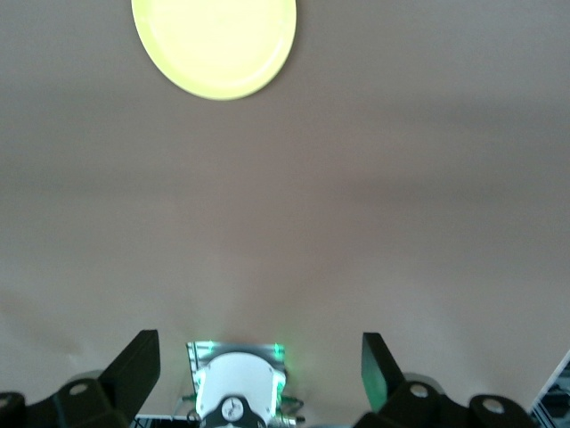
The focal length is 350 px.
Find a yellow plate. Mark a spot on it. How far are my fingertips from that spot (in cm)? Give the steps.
Where the fingertips would meet: pixel (264, 341), depth ≈ 16.4 cm
Yellow plate: pixel (218, 48), depth ≈ 41.8 cm
Ahead = object depth − fingertip depth = 41.8 − 16.4 = 25.4 cm
Right of the fingertips ≈ -7.3 cm
Down from the fingertips ≈ -26.3 cm
Total distance = √(ahead² + right² + down²) = √(25.4² + (-7.3)² + (-26.3)²) = 37.3 cm
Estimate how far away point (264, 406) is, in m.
0.64
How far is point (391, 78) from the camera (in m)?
0.43
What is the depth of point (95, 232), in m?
0.56
